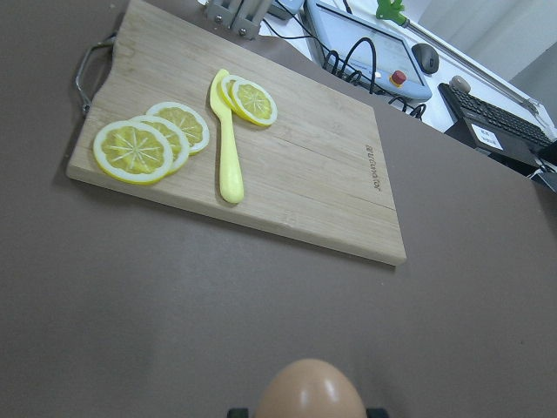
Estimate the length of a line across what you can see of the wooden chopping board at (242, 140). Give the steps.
Real size ~ 31.9 cm
Opposite edges: (101, 87), (391, 197)
Apparent size = sqrt((391 - 101)**2 + (197 - 87)**2) = 310 px
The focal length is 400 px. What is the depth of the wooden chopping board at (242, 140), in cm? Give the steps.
Depth = focal length * real size / apparent size = 400 * 31.9 / 310 = 41.2 cm
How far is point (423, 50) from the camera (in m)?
1.063
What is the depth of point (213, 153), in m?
0.365
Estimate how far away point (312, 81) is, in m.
0.519
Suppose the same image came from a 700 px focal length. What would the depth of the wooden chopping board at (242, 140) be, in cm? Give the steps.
Depth = focal length * real size / apparent size = 700 * 31.9 / 310 = 72.0 cm
